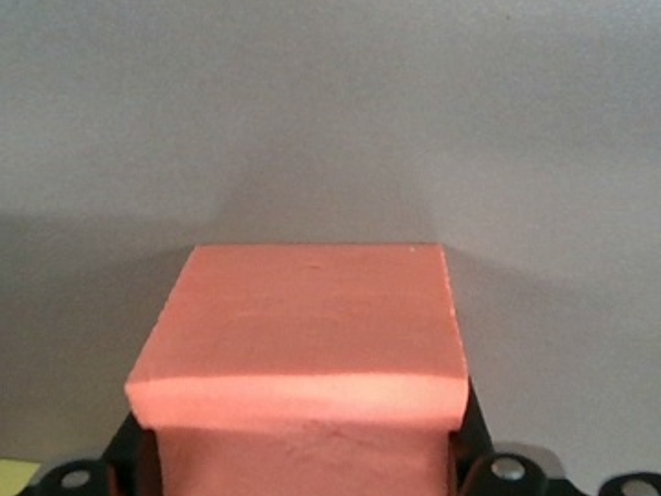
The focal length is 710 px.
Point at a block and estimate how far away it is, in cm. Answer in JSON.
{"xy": [298, 381], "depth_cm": 12.2}
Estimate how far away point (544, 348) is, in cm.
18.5
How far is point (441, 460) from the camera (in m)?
0.13
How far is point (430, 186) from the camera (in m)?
0.17
